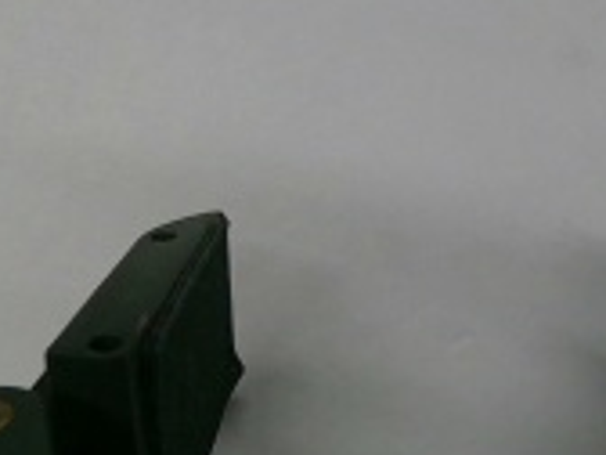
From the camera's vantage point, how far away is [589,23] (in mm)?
146

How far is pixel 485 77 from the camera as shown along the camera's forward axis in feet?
0.46

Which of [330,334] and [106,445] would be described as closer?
[106,445]

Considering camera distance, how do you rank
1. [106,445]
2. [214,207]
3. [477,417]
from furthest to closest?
[214,207] → [477,417] → [106,445]

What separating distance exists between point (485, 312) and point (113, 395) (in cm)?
6.4

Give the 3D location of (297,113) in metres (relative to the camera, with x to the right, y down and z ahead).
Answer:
(-0.001, -0.020, 0.138)

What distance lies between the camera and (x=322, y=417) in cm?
10.9

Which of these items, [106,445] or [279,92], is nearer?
[106,445]

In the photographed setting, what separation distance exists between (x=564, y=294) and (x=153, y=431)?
0.230 ft

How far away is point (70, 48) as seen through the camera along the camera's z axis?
151 mm

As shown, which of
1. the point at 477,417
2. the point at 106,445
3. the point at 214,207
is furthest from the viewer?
the point at 214,207

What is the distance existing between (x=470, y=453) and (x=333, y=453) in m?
0.02

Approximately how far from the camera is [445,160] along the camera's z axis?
0.13 m

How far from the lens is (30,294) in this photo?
0.404ft

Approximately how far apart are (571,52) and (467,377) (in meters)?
0.07

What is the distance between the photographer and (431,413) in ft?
0.35

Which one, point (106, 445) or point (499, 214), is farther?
point (499, 214)

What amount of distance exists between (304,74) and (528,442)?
75 millimetres

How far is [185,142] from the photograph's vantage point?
13.7cm

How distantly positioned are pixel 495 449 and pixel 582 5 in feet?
0.29

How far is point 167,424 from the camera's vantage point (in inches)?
2.88

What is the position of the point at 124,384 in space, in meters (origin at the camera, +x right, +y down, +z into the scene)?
(-0.015, 0.014, 0.069)

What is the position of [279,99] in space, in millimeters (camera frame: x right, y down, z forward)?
(-4, -23, 140)
